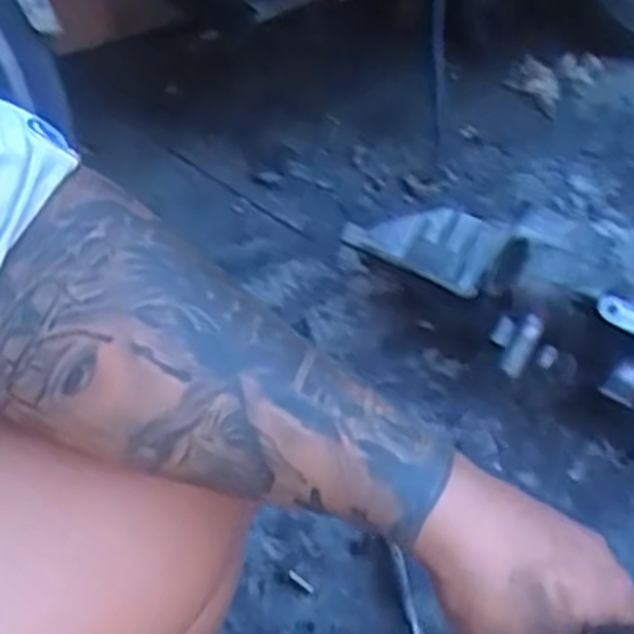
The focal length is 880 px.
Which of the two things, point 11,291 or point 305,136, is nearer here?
point 11,291

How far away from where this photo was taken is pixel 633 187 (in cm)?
115.0

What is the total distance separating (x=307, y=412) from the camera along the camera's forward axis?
36.8cm

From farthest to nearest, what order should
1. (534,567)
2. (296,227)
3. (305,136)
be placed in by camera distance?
(305,136) > (296,227) > (534,567)

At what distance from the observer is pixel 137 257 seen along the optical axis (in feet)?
1.215

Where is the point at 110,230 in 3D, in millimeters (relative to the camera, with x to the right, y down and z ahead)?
(-84, -35, 372)

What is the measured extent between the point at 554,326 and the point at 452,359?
0.190m

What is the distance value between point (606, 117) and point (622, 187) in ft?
0.617

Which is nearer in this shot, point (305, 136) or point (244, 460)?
point (244, 460)

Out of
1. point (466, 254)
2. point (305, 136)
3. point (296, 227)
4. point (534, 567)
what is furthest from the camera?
point (305, 136)

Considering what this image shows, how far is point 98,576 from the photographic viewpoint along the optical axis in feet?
1.344

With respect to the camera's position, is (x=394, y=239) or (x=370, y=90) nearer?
(x=394, y=239)

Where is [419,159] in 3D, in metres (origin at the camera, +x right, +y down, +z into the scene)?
(0.143, -0.218, 1.217)

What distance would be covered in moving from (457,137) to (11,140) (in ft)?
3.121

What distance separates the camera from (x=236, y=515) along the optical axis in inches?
16.63

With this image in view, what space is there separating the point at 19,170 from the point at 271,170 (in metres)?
0.841

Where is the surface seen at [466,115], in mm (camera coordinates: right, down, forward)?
(210, -283, 1225)

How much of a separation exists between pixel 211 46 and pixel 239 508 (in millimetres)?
1056

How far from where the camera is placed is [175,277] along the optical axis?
0.374 metres

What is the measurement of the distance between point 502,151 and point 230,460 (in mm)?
952

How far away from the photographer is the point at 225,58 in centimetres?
135.5

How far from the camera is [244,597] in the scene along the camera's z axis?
2.720 ft

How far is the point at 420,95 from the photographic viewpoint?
115.3cm
